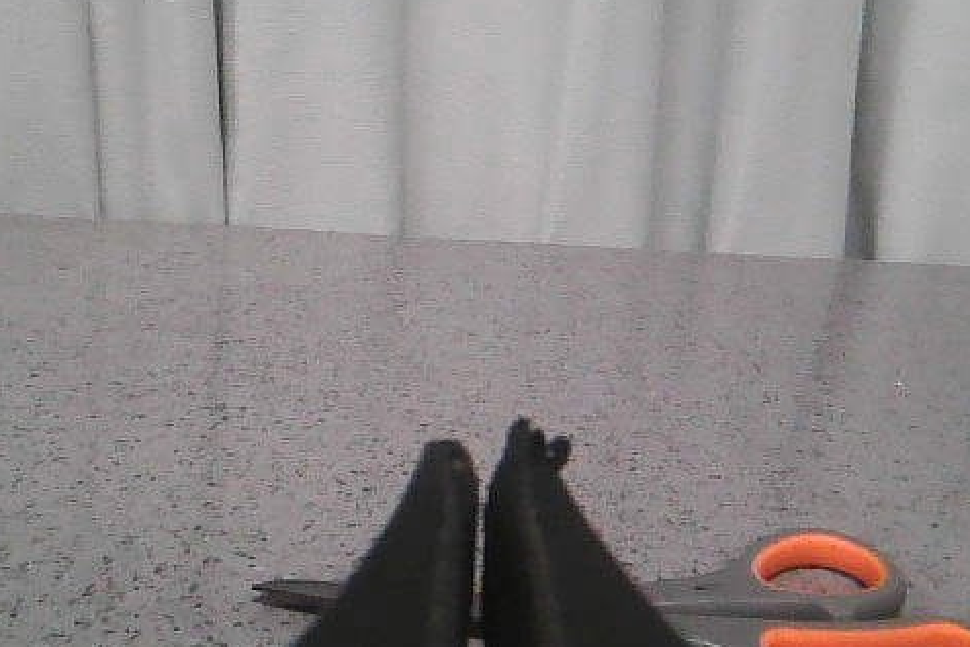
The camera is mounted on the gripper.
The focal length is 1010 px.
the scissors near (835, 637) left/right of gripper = right
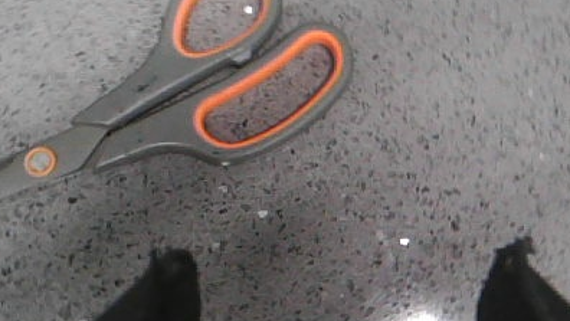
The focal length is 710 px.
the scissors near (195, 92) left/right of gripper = left
